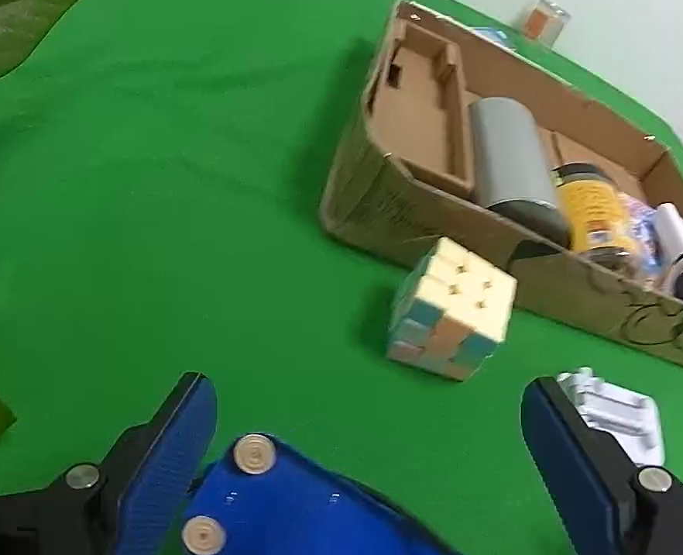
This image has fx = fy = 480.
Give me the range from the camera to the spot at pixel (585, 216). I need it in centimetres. It's about 33.3 cm away.
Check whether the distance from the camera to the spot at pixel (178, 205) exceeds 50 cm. Nope
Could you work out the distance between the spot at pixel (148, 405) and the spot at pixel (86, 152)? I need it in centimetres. Looks like 20.4 cm.
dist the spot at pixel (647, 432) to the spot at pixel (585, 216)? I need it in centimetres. Close to 17.7 cm.
